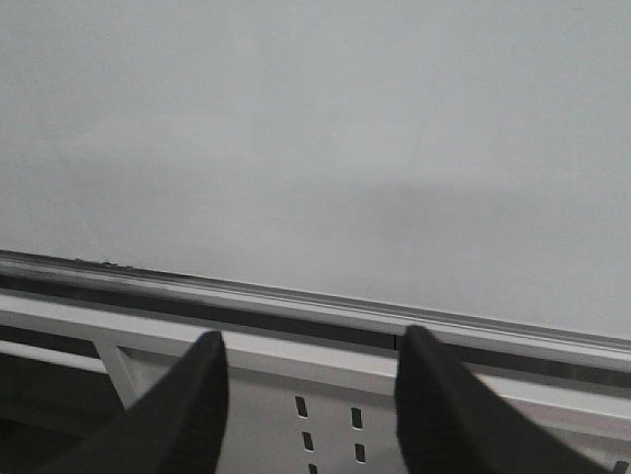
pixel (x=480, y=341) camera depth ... 0.284 meters
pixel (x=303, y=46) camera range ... 0.216 meters
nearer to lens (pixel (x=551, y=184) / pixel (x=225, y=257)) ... pixel (x=551, y=184)
